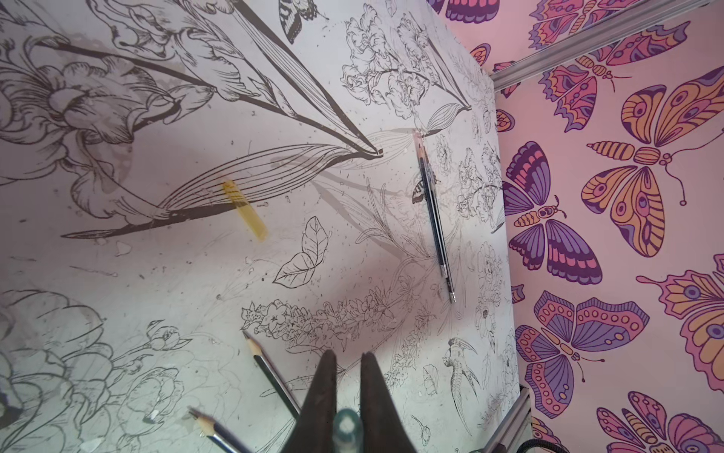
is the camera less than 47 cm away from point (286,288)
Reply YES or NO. YES
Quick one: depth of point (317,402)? It's roughly 6.9 cm from the lens.
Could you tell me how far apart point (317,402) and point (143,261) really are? Approximately 13.9 cm.
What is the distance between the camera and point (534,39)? Close to 56.9 cm.
